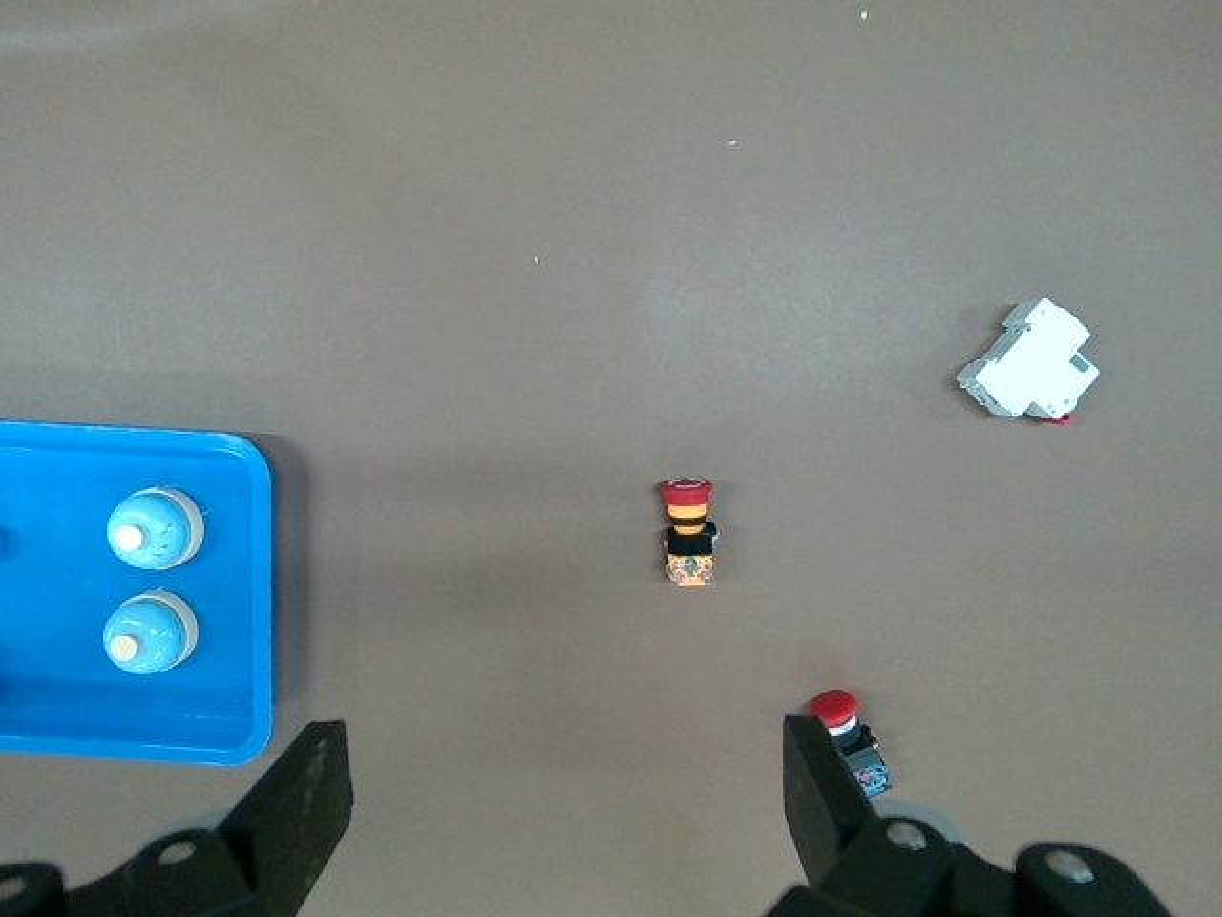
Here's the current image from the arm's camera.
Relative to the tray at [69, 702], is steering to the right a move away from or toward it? Away from
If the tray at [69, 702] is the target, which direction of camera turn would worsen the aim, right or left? Right
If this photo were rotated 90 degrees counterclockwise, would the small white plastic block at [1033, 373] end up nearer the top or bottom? Top
